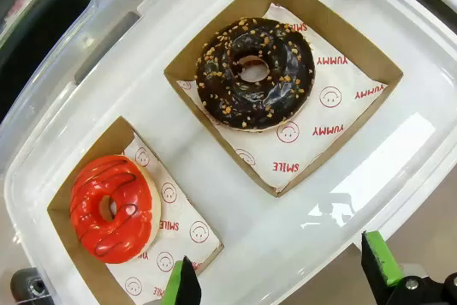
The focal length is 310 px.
Query: hey, in this photo is the red donut near (114, 176) on the left or right side of the chocolate donut near (245, 105)?
Result: left
Query: Which way, left or right, should the red donut near (114, 176) be dragged across the image to reach the white tray near (279, 241)?
Result: right
Query: The chocolate donut near (245, 105) won't move. To reach it, does the white tray near (279, 241) go up or down in the image?
Result: up
Query: Is the chocolate donut near (245, 105) too wide to fit between the fingers when they open to 55 millimetres? Yes or no?
Result: yes
Query: Does the chocolate donut near (245, 105) need to move down or up in the image so that it reaches the red donut near (114, 176)?
Result: down
